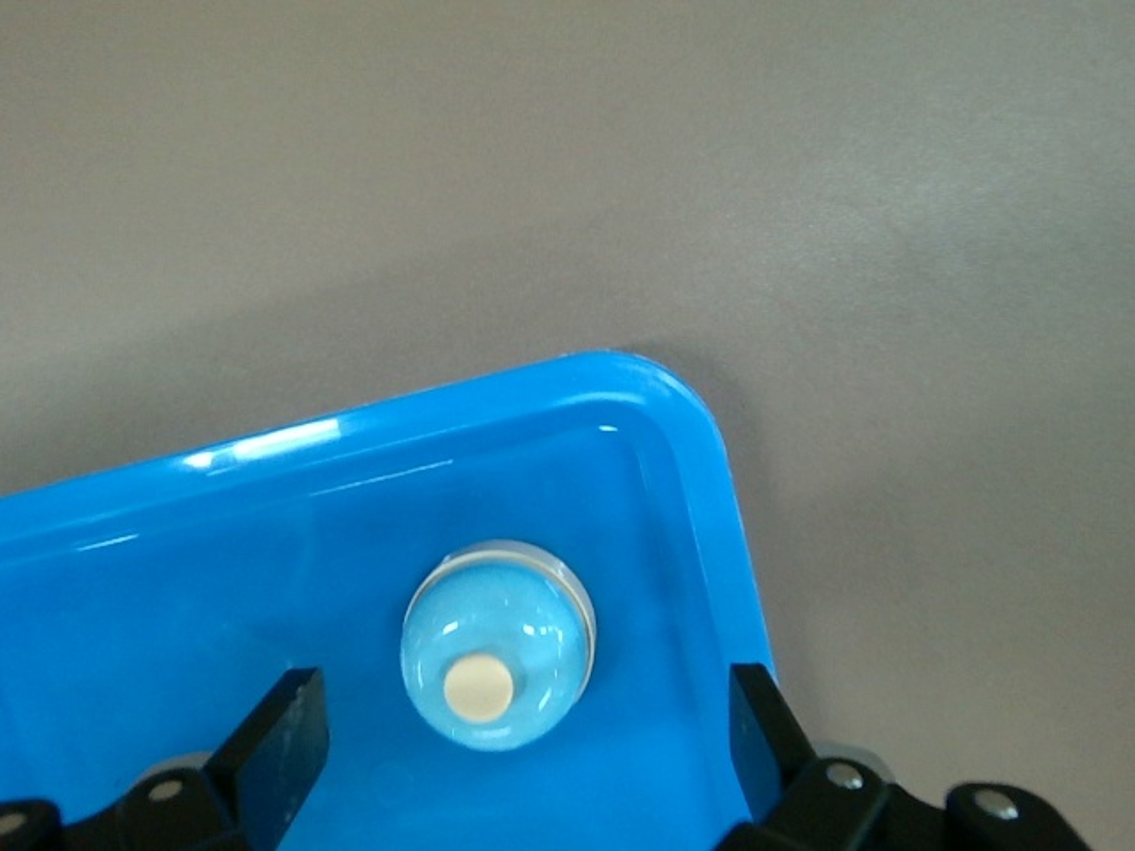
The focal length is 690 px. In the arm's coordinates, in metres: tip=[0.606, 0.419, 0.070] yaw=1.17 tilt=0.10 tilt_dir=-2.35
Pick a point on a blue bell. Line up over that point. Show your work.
Blue bell: pixel (495, 649)
Where the gripper would land: (548, 615)
Offset right in the image ≈ -0.014 m
Offset up in the image ≈ -0.007 m
Image right, in the arm's axes = (cos(yaw), sin(yaw)) = (cos(1.17), sin(1.17)) = (0.390, 0.921)
Image up, in the arm's axes = (-sin(yaw), cos(yaw)) = (-0.921, 0.390)
Move = offset right × image right + offset up × image up = -0.014 × (0.390, 0.921) + (-0.007) × (-0.921, 0.390) = (0.001, -0.016) m
Target = tip + move = (0.606, 0.419) + (0.001, -0.016) = (0.607, 0.403) m
Distance to move = √(0.001² + (-0.016)²) = 0.016 m
Lined up to begin with (within 0.02 m)? 0.016 < 0.02, so yes
